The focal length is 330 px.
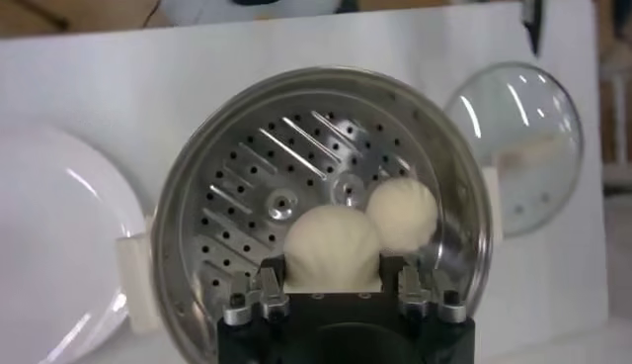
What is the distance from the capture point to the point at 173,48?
1.428 feet

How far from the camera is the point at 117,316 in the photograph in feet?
1.40

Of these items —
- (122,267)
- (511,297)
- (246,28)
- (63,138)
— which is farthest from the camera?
(511,297)

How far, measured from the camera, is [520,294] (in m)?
0.57

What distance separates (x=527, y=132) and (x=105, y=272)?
690mm

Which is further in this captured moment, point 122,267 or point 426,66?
point 426,66

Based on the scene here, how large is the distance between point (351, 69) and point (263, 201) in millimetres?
154

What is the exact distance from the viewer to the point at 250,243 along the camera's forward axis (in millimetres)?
334

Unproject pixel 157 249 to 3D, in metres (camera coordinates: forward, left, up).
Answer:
(0.252, 0.125, -0.048)

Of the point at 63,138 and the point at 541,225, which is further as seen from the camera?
the point at 541,225

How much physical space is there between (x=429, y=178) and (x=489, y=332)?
37.9cm

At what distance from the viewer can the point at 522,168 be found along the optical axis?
19.64 inches

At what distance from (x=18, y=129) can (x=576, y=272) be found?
35.35 inches

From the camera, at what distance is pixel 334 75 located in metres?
0.27

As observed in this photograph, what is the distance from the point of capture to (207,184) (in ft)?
1.05

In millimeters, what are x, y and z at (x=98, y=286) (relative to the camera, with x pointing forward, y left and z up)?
(428, 293, -130)

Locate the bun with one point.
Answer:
(333, 247)

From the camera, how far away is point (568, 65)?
56.8cm
